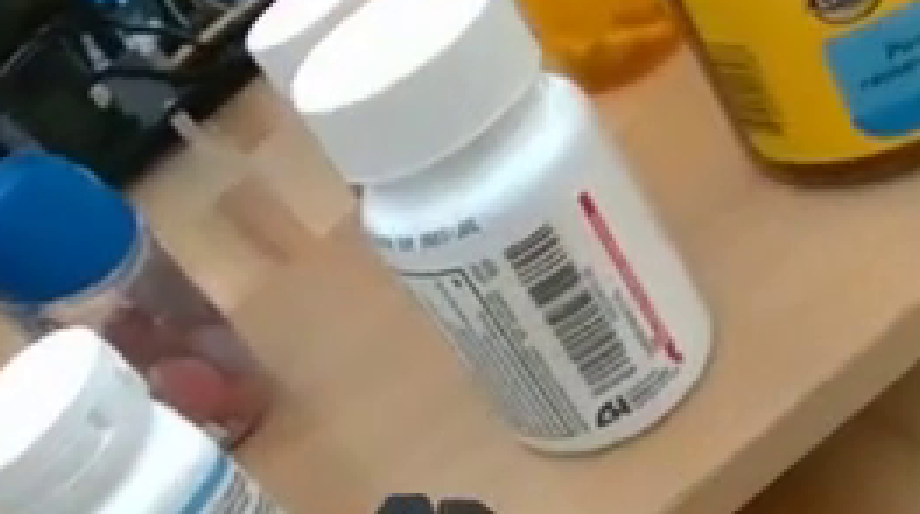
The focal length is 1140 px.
How wide must the gripper open to fit around the bottle at pixel column 512, row 232? Give it in inches. -> 1.8
What's the biggest dimension of the bottle at pixel column 512, row 232? Give it in inches. -> 4.0
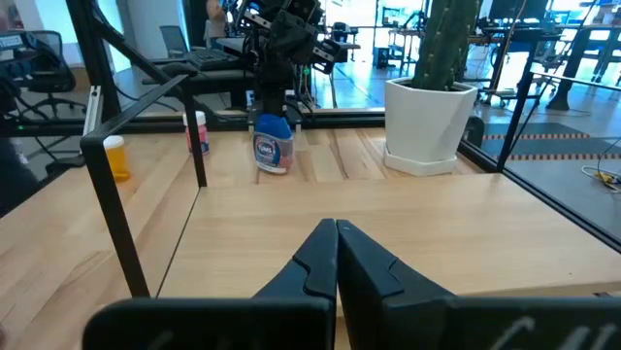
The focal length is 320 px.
How wide must the gripper open to fit around the blue-lidded bottle at pixel column 273, row 130? Give it in inches. -> 2.6
What's the biggest dimension of the blue-lidded bottle at pixel column 273, row 130? Give it in inches. -> 3.6
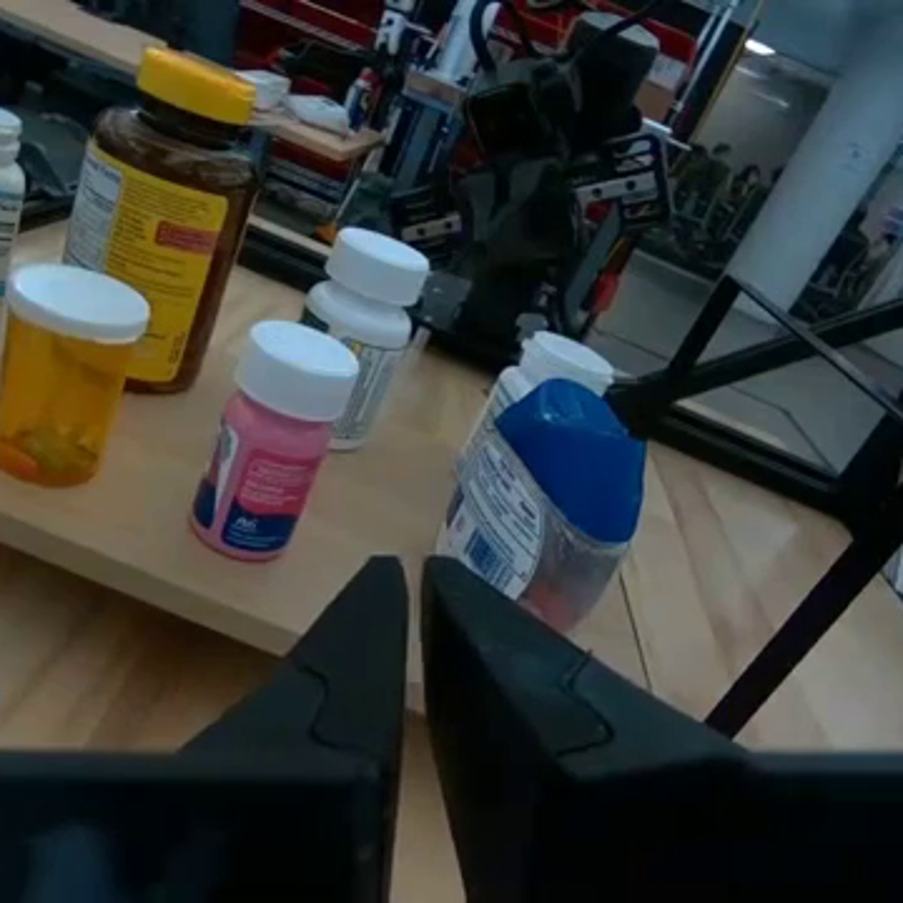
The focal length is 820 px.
How wide must the gripper open to fit around the small orange vial at pixel column 76, row 314? Give it in inches. -> 1.5
What's the biggest dimension of the small orange vial at pixel column 76, row 314? Give it in inches. -> 3.0
